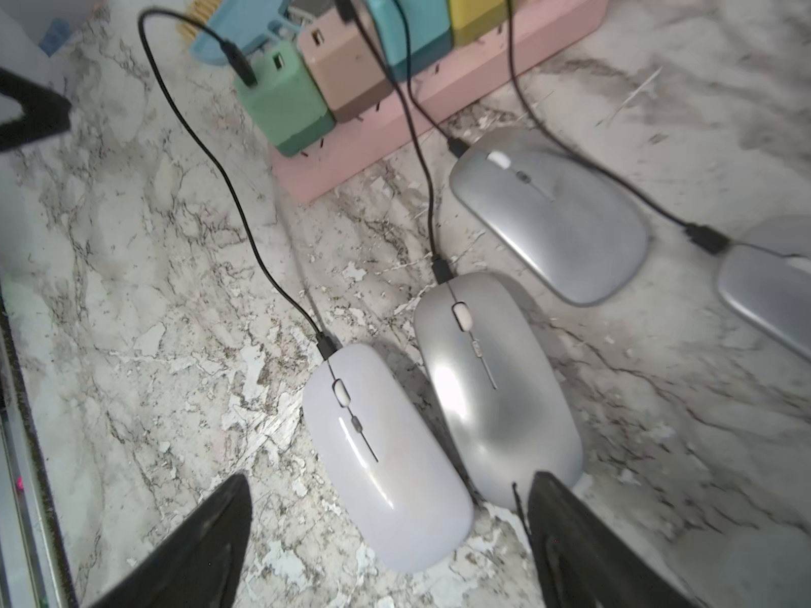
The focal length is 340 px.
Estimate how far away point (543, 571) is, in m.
0.083
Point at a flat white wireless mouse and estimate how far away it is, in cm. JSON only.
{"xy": [385, 457], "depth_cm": 16.5}
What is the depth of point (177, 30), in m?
0.344
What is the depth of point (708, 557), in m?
0.147
